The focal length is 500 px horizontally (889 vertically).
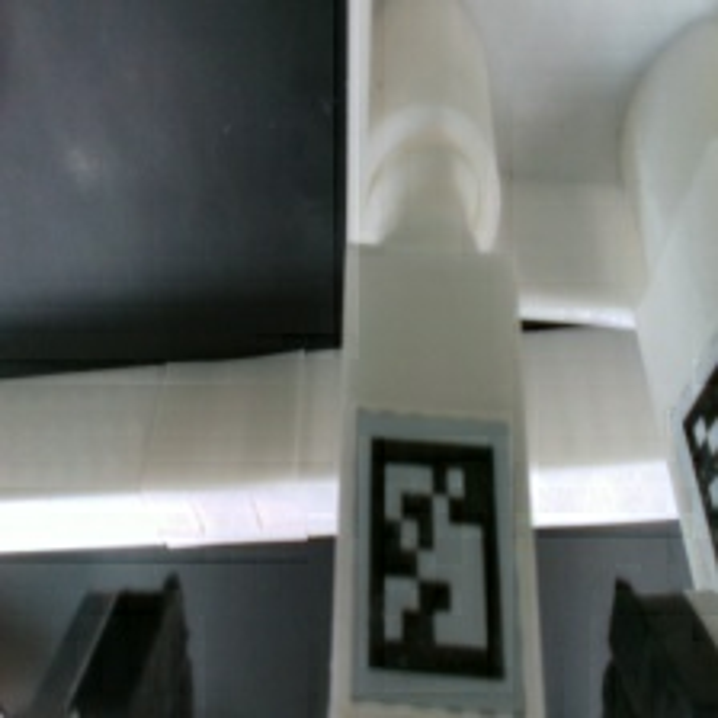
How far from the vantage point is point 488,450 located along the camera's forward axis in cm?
8.0

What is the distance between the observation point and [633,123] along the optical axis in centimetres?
12.8

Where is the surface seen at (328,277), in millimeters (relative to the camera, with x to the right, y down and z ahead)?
(-11, -14, 162)

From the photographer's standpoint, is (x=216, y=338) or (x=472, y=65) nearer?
(x=472, y=65)

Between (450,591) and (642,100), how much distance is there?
3.63 inches

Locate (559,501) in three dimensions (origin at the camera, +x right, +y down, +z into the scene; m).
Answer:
(0.060, 0.026, 0.157)

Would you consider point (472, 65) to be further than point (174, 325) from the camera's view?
No

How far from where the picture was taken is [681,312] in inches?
4.13

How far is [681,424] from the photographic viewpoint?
10.3cm

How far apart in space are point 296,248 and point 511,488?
0.095 metres

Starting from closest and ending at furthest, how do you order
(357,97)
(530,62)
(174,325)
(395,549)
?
(395,549) → (357,97) → (530,62) → (174,325)

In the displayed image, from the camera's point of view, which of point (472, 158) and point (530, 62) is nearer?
point (472, 158)

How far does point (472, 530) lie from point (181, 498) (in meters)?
0.116

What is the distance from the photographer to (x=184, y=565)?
254 mm

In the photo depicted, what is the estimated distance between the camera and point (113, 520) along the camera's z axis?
171 millimetres

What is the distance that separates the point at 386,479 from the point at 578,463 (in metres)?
0.093

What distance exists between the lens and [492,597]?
0.075 meters

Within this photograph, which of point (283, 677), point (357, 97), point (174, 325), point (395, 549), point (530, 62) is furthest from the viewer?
point (283, 677)

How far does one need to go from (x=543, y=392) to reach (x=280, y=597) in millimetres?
161

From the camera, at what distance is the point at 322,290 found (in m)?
0.165

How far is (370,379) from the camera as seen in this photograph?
83mm

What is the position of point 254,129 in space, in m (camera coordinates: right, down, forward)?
(-0.030, -0.034, 0.138)

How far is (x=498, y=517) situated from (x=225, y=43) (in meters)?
0.094
